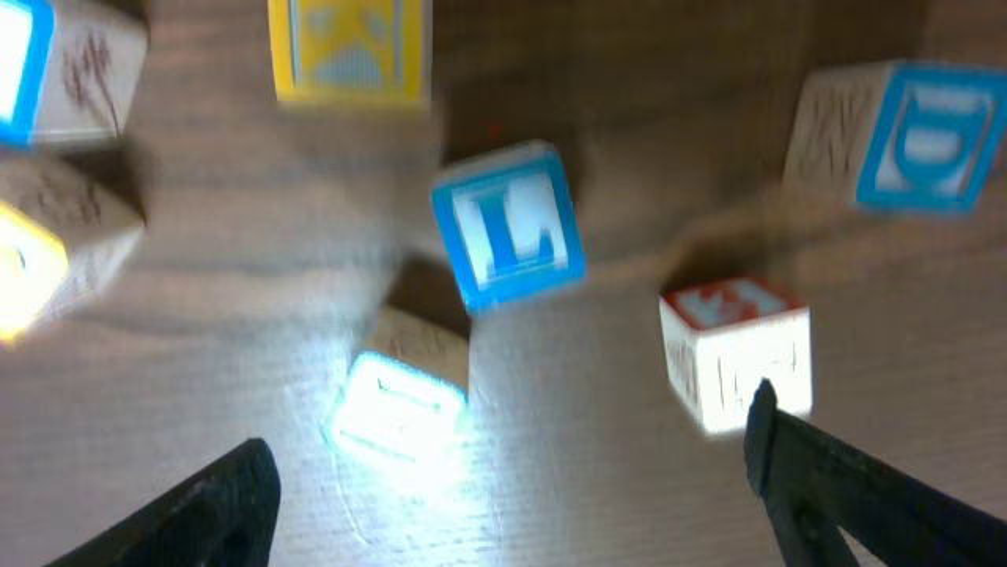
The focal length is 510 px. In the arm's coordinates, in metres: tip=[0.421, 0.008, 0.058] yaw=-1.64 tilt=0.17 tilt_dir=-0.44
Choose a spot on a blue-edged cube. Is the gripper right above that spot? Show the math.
Blue-edged cube: at (400, 408)
Where the gripper would land: (486, 338)
Error right in the image ≈ -0.023 m
Error up in the image ≈ -0.007 m
Image right, in the arm's axes = (cos(yaw), sin(yaw)) = (cos(-1.64), sin(-1.64)) = (-0.069, -0.998)
Image up, in the arm's axes = (-sin(yaw), cos(yaw)) = (0.998, -0.069)
Move = error right * image right + error up * image up = -0.023 * (-0.069, -0.998) + (-0.007) * (0.998, -0.069) = (-0.005, 0.023) m
Target = tip + move = (0.421, 0.008) + (-0.005, 0.023) = (0.416, 0.031) m
Distance to move = sqrt((-0.005)^2 + 0.023^2) = 0.024 m
Lined up (within 0.02 m)? 0.024 >= 0.02, so no
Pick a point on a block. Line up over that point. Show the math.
Block: at (501, 194)
Where the gripper would land: (486, 338)
Error right in the image ≈ 0.003 m
Error up in the image ≈ 0.047 m
Image right, in the arm's axes = (cos(yaw), sin(yaw)) = (cos(-1.64), sin(-1.64)) = (-0.069, -0.998)
Image up, in the arm's axes = (-sin(yaw), cos(yaw)) = (0.998, -0.069)
Move = error right * image right + error up * image up = 0.003 * (-0.069, -0.998) + 0.047 * (0.998, -0.069) = (0.047, -0.006) m
Target = tip + move = (0.421, 0.008) + (0.047, -0.006) = (0.468, 0.002) m
Distance to move = sqrt(0.047^2 + (-0.006)^2) = 0.047 m
Lined up before moving (within 0.02 m)? 0.047 >= 0.02, so no
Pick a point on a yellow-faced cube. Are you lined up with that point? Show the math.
Yellow-faced cube: at (351, 44)
Where the gripper would land: (486, 338)
Error right in the image ≈ -0.028 m
Error up in the image ≈ 0.077 m
Image right, in the arm's axes = (cos(yaw), sin(yaw)) = (cos(-1.64), sin(-1.64)) = (-0.069, -0.998)
Image up, in the arm's axes = (-sin(yaw), cos(yaw)) = (0.998, -0.069)
Move = error right * image right + error up * image up = -0.028 * (-0.069, -0.998) + 0.077 * (0.998, -0.069) = (0.079, 0.023) m
Target = tip + move = (0.421, 0.008) + (0.079, 0.023) = (0.500, 0.031) m
Distance to move = sqrt(0.079^2 + 0.023^2) = 0.082 m
Lined up (within 0.02 m)? 0.082 >= 0.02, so no
